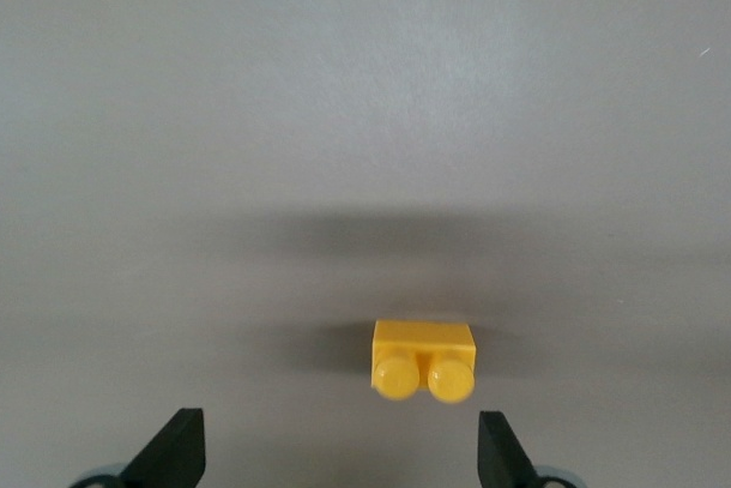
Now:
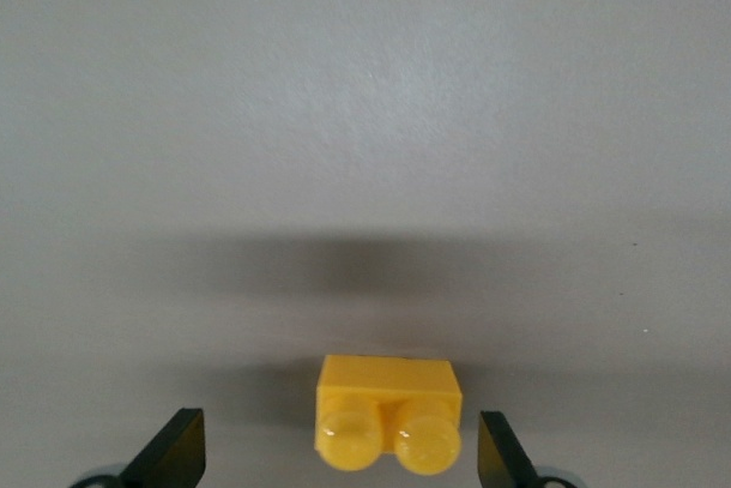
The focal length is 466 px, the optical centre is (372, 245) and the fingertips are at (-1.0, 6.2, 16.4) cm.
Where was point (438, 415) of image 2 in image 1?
[459, 361]
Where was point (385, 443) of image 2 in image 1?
[421, 380]
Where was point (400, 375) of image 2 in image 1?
[431, 333]
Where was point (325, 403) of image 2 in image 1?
[378, 352]
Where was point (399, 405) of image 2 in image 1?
[431, 354]
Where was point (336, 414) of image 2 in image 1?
[386, 360]
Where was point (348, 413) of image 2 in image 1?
[394, 359]
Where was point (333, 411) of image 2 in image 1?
[384, 358]
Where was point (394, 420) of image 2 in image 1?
[428, 364]
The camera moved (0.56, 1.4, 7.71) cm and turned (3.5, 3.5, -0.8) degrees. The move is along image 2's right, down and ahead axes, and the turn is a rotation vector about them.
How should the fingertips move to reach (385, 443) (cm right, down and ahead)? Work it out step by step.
Same point in image 1: (421, 380)
Lens distortion: small
Without the rotation = (421, 380) rotated by (-3.5, -3.5, 0.8) degrees = (391, 411)
Shift in y = 411 - 443 = -32 px
Pixels from centre = 411 - 245 = 166 px
Depth = (focal length * move down - pixels from centre * move ahead) / shift = (466 * 1.4 - 166 * 7.71) / (-32) = (652.4 - 1279.86) / (-32) = -627.46 / (-32) = 19.6 cm
Right of the camera = (x - centre x) * depth / focal length = (385 - 372) * 19.6 / 466 = 0.5 cm
Down from the camera = (y - centre y) * depth / focal length = (443 - 245) * 19.6 / 466 = 8.3 cm
Offset = (right, down, depth) - fingertips = (0.5, 8.3, 19.6) - (-1.0, 6.2, 16.4) = (1.5, 2.1, 3.2) cm
If I closed now, would that point be between the fingertips? no
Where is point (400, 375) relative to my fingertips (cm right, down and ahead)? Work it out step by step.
Same point in image 1: (431, 333)
Lens distortion: small
Without the rotation = (431, 333) rotated by (-3.5, -3.5, 0.8) degrees = (401, 363)
Shift in y = 363 - 375 = -12 px
Pixels from centre = 363 - 245 = 118 px
Depth = (focal length * move down - pixels from centre * move ahead) / shift = (466 * 1.4 - 118 * 7.71) / (-12) = (652.4 - 909.78) / (-12) = -257.38 / (-12) = 21.4 cm
Right of the camera = (x - centre x) * depth / focal length = (400 - 372) * 21.4 / 466 = 1.3 cm
Down from the camera = (y - centre y) * depth / focal length = (375 - 245) * 21.4 / 466 = 6.0 cm
Offset = (right, down, depth) - fingertips = (1.3, 6.0, 21.4) - (-1.0, 6.2, 16.4) = (2.3, -0.2, 5.0) cm
If I closed now, would that point be between the fingertips? no
